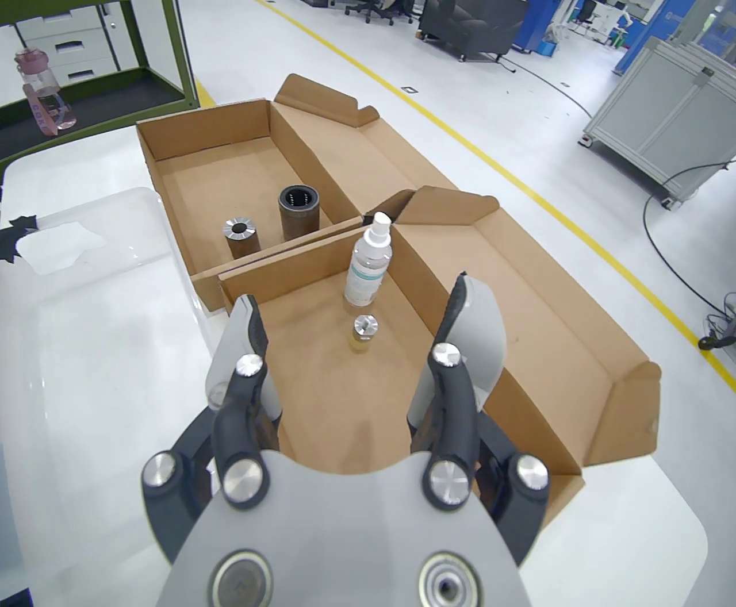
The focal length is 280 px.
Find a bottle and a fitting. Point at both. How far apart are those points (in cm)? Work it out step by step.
Bottle: at (369, 264), depth ≈ 27.7 cm
Fitting: at (364, 332), depth ≈ 29.0 cm
Offset in the image plane ≈ 7.1 cm
Depth offset = 29.0 - 27.7 = 1.3 cm
Straight-line distance = sqrt(offset in the image plane^2 + depth offset^2) = sqrt(7.1^2 + 1.3^2) = 7.2 cm
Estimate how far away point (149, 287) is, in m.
0.336
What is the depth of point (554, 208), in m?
1.612
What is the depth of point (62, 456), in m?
0.237
